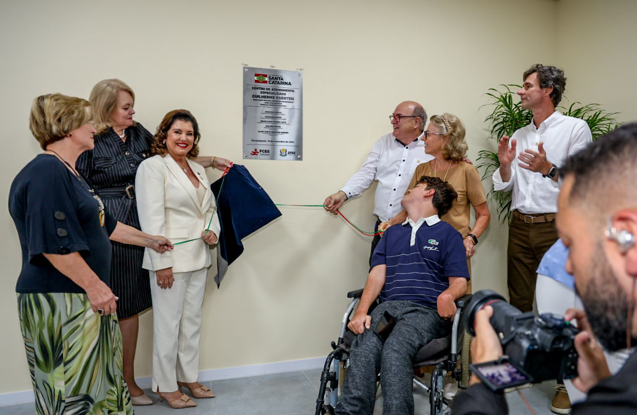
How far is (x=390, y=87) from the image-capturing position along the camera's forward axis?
347cm

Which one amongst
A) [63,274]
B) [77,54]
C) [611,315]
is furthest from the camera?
[77,54]

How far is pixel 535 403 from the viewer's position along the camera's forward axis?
2.77 m

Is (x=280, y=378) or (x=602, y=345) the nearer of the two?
(x=602, y=345)

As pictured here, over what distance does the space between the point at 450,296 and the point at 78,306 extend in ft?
5.23

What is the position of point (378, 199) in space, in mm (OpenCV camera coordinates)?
(419, -58, 3291)

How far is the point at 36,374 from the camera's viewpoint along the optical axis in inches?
64.9

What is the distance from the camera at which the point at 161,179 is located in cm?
261

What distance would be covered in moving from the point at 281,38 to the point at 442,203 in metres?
1.59

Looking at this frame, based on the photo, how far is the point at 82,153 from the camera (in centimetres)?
258

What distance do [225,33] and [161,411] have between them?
7.69 feet

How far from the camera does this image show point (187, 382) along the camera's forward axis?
2.82 meters

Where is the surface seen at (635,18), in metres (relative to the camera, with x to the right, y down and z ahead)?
(2.25, -1.34, 3.32)

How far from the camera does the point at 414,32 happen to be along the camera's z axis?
353cm

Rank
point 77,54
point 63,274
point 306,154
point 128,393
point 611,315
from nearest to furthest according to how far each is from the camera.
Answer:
point 611,315, point 63,274, point 128,393, point 77,54, point 306,154

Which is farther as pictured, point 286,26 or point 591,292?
point 286,26

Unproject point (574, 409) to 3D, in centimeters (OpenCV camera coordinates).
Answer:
(44, 35, 80)

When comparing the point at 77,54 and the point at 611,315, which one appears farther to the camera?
the point at 77,54

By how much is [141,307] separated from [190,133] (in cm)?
107

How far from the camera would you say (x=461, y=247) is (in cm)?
240

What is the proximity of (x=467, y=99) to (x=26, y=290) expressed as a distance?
10.6 feet

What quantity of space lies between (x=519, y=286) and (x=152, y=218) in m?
2.39

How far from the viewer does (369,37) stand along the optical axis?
340 cm
